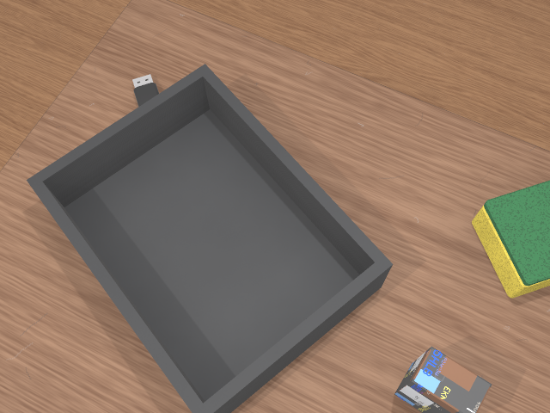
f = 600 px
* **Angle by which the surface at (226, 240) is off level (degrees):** 0°
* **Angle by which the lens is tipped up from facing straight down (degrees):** 24°
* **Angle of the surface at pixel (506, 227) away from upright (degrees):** 89°
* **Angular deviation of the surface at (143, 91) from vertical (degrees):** 89°
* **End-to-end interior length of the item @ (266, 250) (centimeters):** 16.7 cm
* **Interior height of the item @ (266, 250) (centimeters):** 4.0 cm
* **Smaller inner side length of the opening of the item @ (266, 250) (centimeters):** 12.2 cm
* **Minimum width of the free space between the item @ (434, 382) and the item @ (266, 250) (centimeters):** 4.7 cm
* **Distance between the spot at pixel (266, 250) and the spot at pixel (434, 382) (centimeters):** 13.4 cm
